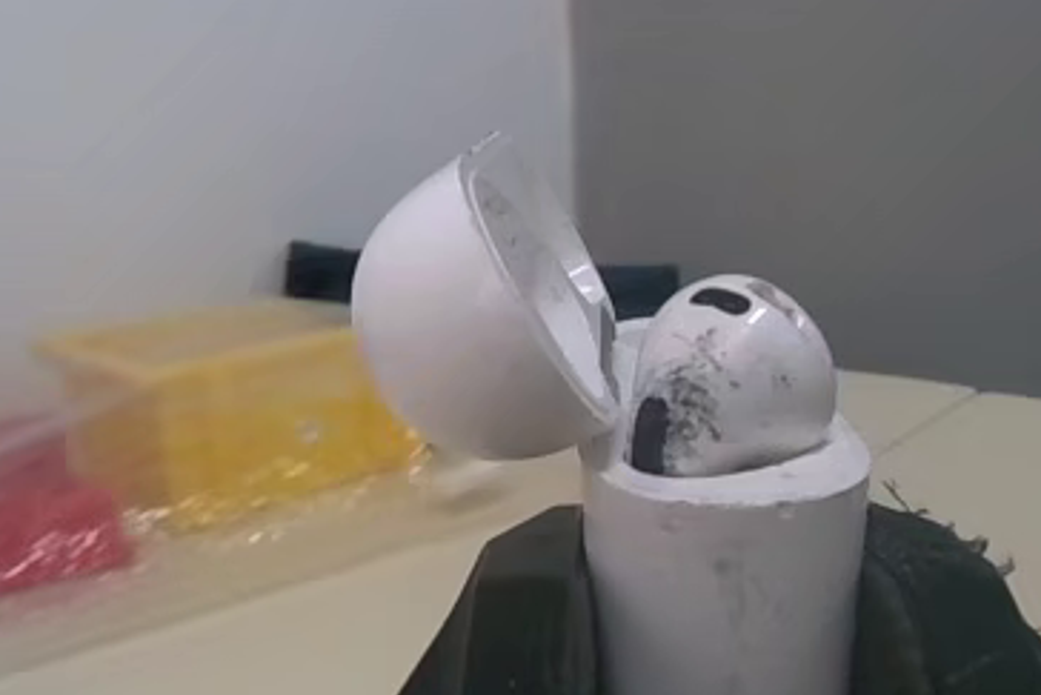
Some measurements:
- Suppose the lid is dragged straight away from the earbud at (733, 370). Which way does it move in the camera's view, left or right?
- left
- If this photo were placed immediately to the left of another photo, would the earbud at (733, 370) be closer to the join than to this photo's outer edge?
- yes
